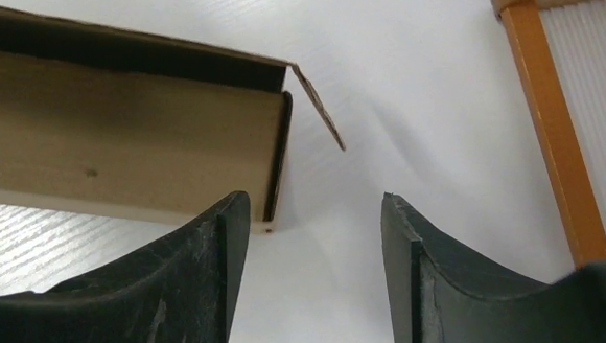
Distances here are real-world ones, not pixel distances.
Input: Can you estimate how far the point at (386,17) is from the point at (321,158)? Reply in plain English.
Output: From the point at (321,158) to the point at (386,17) it is 9.9 cm.
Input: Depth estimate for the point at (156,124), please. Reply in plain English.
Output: Measured from the camera, the point at (156,124) is 17.0 cm away.
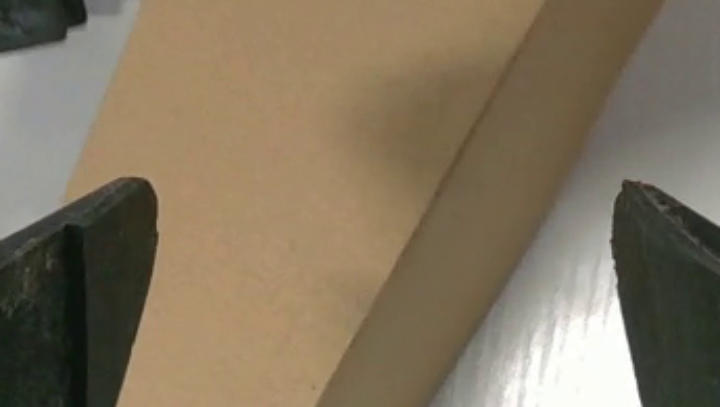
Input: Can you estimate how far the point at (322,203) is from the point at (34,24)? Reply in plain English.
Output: From the point at (34,24) to the point at (322,203) it is 12.1 cm.
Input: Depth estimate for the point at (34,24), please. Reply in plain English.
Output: Measured from the camera, the point at (34,24) is 25.5 cm away.
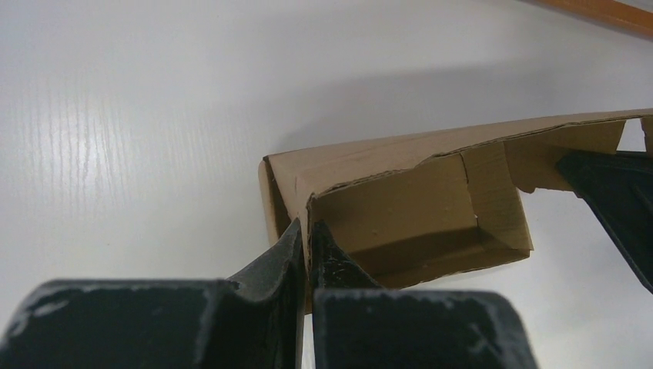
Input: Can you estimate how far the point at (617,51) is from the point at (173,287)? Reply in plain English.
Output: From the point at (173,287) to the point at (617,51) it is 46.8 cm.
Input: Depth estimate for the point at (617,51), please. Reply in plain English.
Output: Measured from the camera, the point at (617,51) is 34.1 cm away.
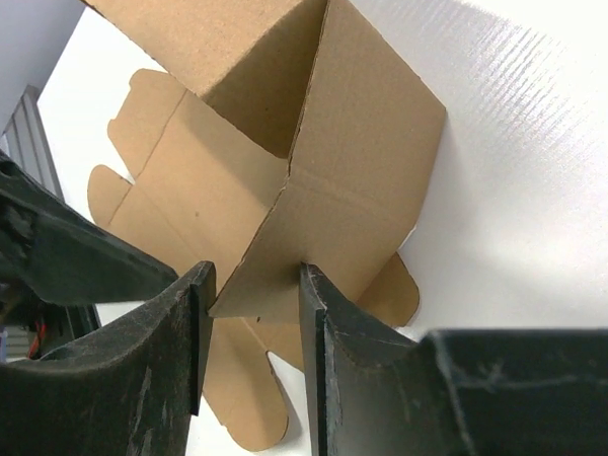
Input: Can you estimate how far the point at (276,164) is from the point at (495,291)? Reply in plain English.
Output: From the point at (495,291) to the point at (276,164) it is 12.8 cm.
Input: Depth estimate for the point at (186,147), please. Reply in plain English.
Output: Measured from the camera, the point at (186,147) is 29.4 cm away.
